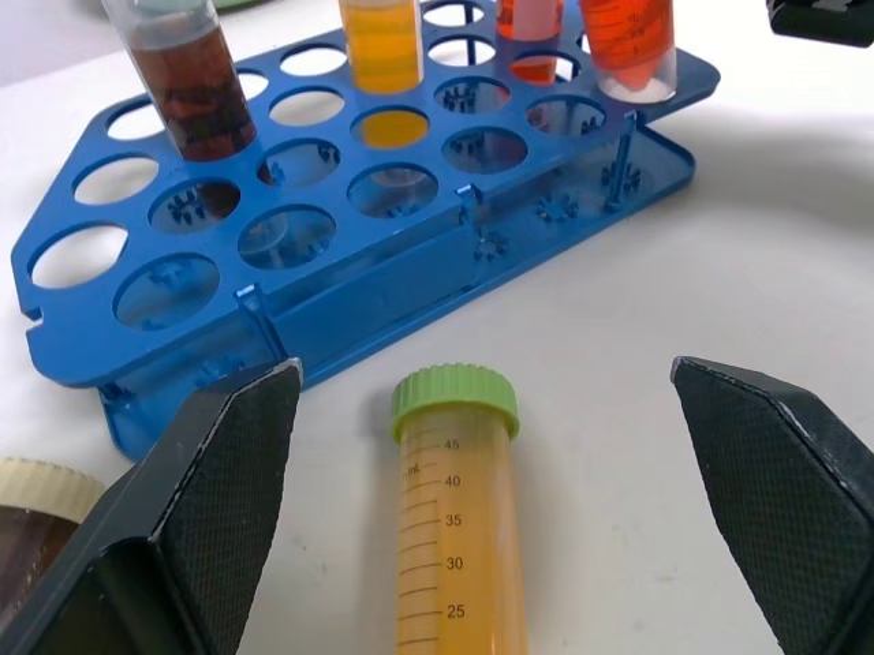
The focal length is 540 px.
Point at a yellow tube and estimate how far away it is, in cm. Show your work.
Position in the image: (458, 538)
Opposite edges: (399, 510), (515, 509)
Size in pixels = sqrt((515 - 399)**2 + (510 - 509)**2) = 116 px
Physical size ~ 2.7 cm
Distance from the camera = focal length * physical size / size in pixels = 540 * 2.7 / 116 = 12.6 cm
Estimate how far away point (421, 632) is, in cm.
11.0
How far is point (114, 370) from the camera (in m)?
0.13
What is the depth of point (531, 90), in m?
0.20
